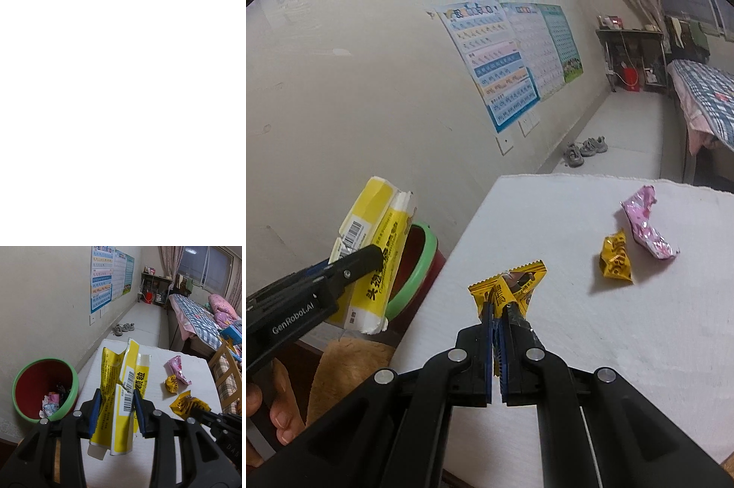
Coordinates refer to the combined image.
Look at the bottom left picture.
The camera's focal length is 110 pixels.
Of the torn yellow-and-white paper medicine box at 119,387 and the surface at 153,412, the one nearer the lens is the surface at 153,412.
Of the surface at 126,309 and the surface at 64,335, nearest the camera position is the surface at 64,335.
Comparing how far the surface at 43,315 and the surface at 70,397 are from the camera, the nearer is the surface at 70,397.
